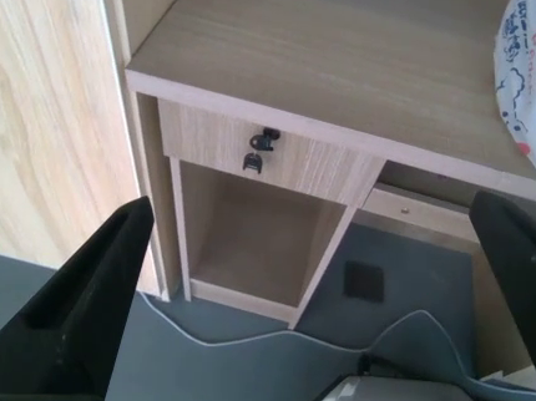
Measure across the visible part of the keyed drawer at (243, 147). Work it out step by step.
Physical size ≈ 28.7 cm
Opposite edges: (162, 126), (373, 183)
Size in pixels = √((373 − 162)² + (183 − 126)²) = 219 px
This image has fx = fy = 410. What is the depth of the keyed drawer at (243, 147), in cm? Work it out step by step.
Depth = focal length × physical size ÷ size in pixels = 410 × 28.7 ÷ 219 = 53.7 cm
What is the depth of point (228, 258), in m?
1.01
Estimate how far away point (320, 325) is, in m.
1.07
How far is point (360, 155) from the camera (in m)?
0.50
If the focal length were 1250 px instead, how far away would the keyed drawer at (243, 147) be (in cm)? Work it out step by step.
Depth = focal length × physical size ÷ size in pixels = 1250 × 28.7 ÷ 219 = 163.8 cm
